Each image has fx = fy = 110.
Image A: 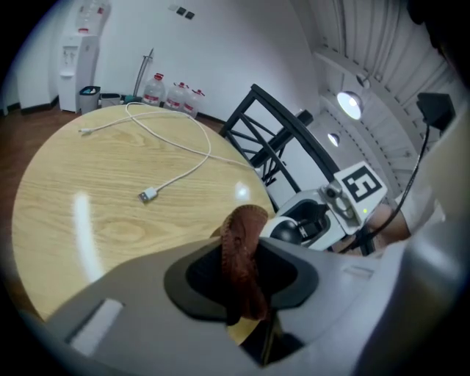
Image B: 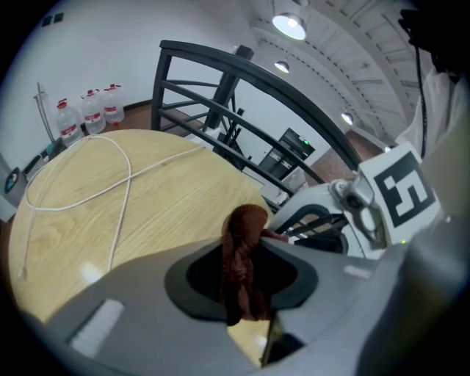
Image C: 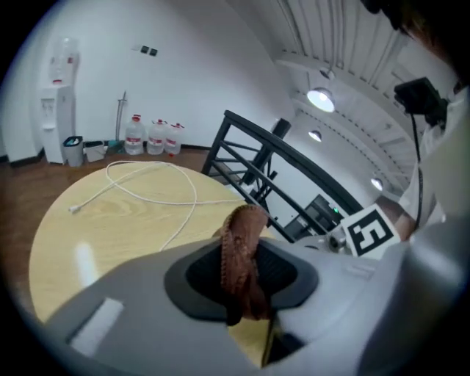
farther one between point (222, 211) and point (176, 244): Point (222, 211)
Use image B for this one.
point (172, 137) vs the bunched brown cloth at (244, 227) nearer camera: The bunched brown cloth at (244, 227)
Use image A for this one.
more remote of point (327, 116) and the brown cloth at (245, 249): Point (327, 116)
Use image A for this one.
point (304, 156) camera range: 3307 mm
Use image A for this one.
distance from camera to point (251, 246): 85 mm
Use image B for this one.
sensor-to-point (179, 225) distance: 147 mm
